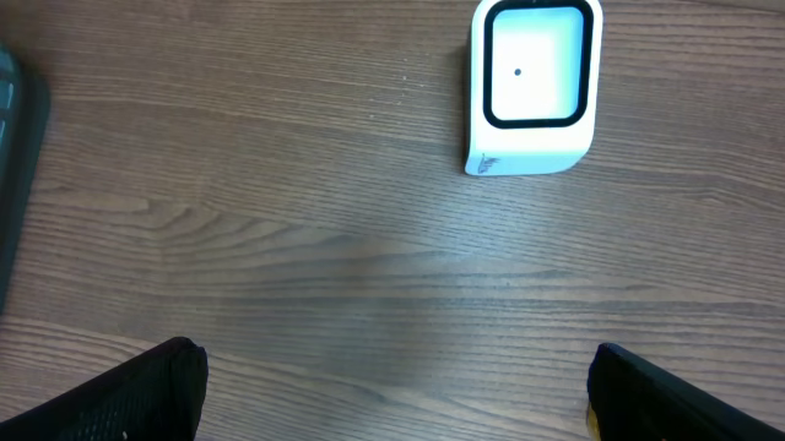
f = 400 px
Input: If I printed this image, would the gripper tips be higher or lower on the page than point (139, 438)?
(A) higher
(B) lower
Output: A
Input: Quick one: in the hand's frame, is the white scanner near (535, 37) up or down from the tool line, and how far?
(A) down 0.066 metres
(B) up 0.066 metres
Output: B
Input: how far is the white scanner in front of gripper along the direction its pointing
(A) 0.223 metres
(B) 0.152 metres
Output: A
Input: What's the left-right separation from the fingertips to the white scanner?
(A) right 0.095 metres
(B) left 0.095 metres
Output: A
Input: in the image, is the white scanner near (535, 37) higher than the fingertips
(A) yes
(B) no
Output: A
